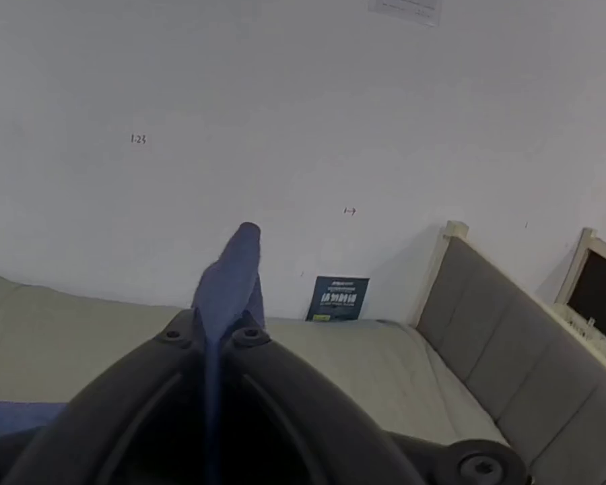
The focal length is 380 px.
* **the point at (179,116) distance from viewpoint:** 0.810 metres
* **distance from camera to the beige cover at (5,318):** 0.763 metres
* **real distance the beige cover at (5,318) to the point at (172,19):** 0.854 metres
